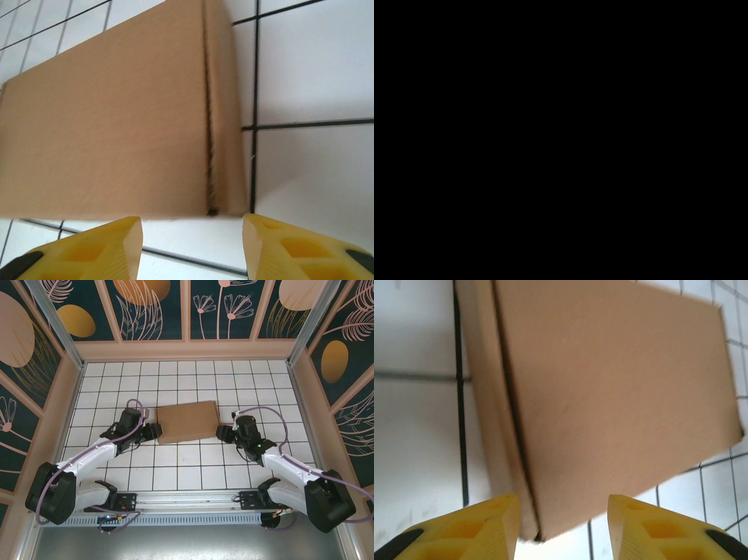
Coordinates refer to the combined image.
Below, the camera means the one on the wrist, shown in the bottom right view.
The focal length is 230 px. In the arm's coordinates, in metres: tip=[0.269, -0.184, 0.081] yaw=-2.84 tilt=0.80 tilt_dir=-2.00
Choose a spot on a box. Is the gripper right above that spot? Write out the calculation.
Box: at (607, 397)
Going straight down, the gripper lands at: (533, 494)
Gap right in the image ≈ 0.053 m
Gap up in the image ≈ 0.055 m
Image right, in the arm's axes = (cos(yaw), sin(yaw)) = (cos(-2.84), sin(-2.84)) = (-0.955, -0.297)
Image up, in the arm's axes = (-sin(yaw), cos(yaw)) = (0.297, -0.955)
Move = gap right · image right + gap up · image up = 0.053 · (-0.955, -0.297) + 0.055 · (0.297, -0.955) = (-0.034, -0.068) m
New position = tip + move = (0.269, -0.184) + (-0.034, -0.068) = (0.235, -0.252) m
Distance to move = √((-0.034)² + (-0.068)²) = 0.076 m
Lined up (within 0.02 m)? 0.076 ≥ 0.02, so no
